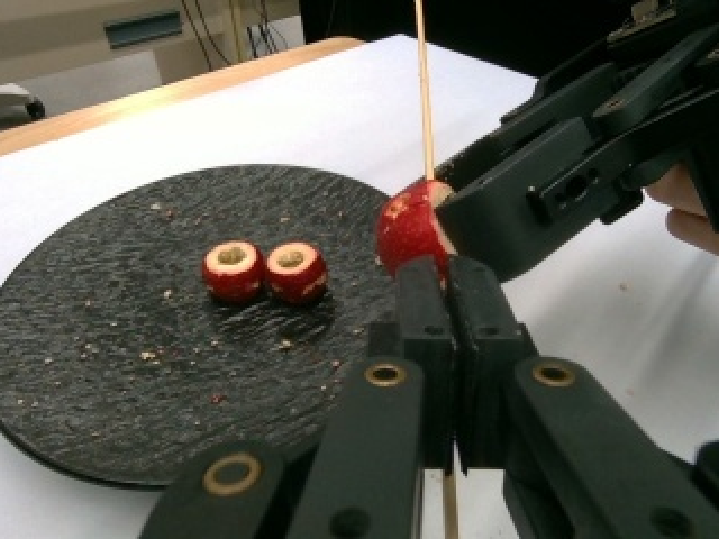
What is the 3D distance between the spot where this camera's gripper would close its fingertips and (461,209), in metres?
0.022

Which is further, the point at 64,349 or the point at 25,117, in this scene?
the point at 25,117

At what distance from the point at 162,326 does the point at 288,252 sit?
0.068 metres

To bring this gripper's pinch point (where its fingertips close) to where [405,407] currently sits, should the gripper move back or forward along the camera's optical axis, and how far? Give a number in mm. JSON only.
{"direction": "back", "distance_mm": 49}

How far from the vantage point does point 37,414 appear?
189 mm

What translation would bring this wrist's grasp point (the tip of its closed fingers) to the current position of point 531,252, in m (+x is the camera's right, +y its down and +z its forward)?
(0.023, -0.011, -0.002)

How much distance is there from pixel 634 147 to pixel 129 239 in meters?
0.253

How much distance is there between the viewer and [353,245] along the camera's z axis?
274 mm

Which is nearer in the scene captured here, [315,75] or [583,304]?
[583,304]

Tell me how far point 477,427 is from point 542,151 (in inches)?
2.54

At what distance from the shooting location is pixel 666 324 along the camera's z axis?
24.2 cm

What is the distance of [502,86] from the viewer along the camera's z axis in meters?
0.476

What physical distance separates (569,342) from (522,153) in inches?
6.05

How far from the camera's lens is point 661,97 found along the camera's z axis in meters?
0.112

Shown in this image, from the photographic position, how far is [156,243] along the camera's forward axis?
0.908 ft

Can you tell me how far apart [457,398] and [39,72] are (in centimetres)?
150.4

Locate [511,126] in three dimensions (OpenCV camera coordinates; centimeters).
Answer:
(4.8, -4.6, 15.2)

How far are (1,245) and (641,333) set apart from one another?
361 millimetres

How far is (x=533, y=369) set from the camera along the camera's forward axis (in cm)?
7.0

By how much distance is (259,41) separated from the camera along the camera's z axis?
162.9 cm

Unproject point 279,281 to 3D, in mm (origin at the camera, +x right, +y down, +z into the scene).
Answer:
(-38, 6, 237)

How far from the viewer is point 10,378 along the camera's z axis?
0.655ft

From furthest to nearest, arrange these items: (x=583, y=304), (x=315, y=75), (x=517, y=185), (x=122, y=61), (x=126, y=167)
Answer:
(x=122, y=61) → (x=315, y=75) → (x=126, y=167) → (x=583, y=304) → (x=517, y=185)

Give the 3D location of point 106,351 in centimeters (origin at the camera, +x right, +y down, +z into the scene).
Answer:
(-11.1, 3.6, 22.1)

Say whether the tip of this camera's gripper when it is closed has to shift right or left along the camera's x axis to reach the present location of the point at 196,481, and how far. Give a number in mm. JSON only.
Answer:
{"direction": "left", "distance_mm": 35}

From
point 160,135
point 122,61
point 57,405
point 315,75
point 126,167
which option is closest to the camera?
point 57,405

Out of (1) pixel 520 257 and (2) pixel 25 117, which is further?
(2) pixel 25 117
